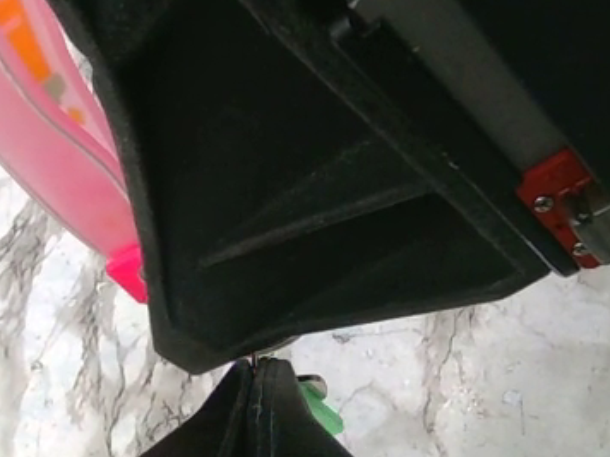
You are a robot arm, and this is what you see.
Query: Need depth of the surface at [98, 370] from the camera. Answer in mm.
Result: Depth: 360mm.
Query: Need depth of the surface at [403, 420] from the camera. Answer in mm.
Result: Depth: 303mm.
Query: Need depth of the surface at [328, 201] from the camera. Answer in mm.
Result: Depth: 96mm.
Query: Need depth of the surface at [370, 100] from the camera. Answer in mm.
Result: Depth: 73mm.
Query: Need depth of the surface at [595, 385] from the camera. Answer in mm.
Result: Depth: 288mm.
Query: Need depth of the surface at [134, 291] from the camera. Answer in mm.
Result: Depth: 132mm.
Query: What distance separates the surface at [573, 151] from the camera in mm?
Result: Roughly 69mm from the viewpoint.
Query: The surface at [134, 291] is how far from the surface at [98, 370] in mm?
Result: I'd say 250mm.
